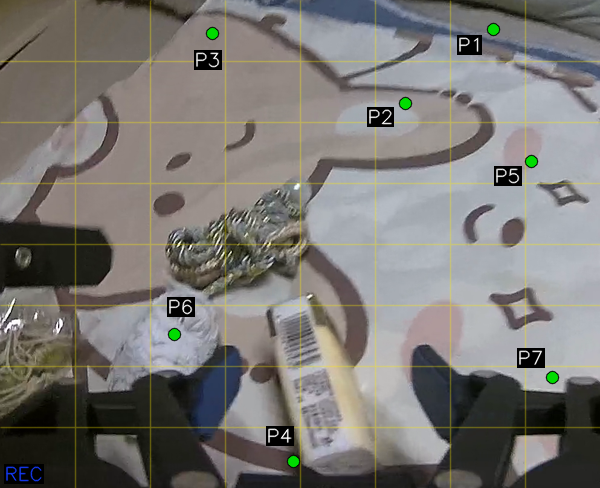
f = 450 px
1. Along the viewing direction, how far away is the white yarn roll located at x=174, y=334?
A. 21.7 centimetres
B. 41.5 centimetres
A
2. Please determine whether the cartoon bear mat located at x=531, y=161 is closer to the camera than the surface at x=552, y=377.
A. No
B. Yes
A
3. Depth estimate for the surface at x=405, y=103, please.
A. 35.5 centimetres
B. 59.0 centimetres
A
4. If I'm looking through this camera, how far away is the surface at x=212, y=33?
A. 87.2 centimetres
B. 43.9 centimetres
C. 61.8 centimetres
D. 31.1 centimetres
B
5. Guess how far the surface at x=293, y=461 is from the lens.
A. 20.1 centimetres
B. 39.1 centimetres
A
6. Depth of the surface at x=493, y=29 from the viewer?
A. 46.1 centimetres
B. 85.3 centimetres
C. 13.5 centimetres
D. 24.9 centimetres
A
